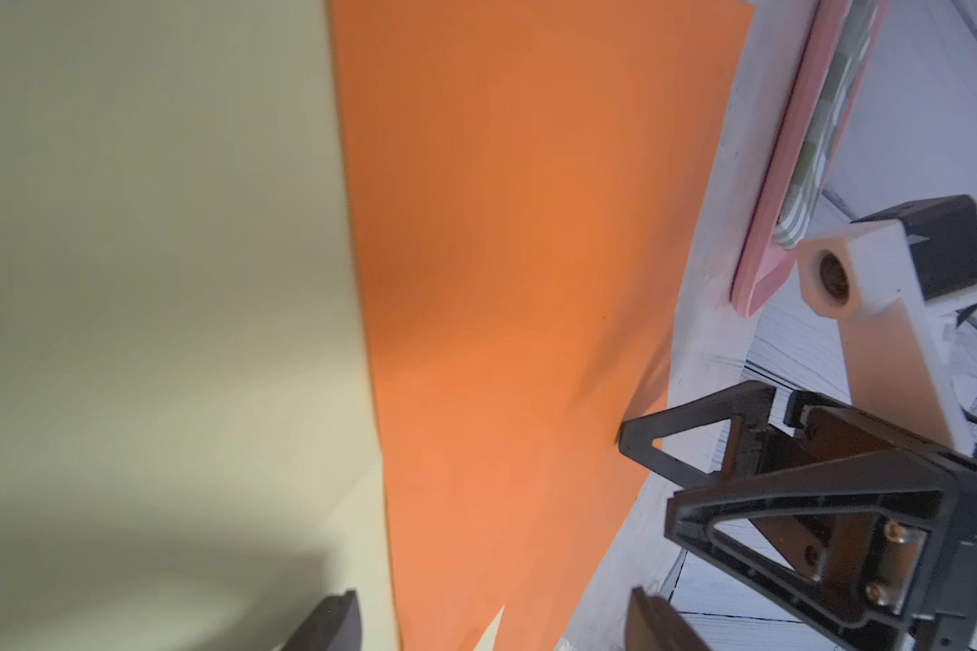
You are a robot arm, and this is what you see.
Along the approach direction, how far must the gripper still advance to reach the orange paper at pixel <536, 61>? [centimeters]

around 3.9 cm

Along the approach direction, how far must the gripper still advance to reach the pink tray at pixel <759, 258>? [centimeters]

around 24.2 cm

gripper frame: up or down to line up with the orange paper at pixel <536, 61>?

up

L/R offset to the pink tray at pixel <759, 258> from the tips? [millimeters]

190 mm right

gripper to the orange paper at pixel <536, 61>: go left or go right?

right

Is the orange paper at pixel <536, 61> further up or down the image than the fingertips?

up

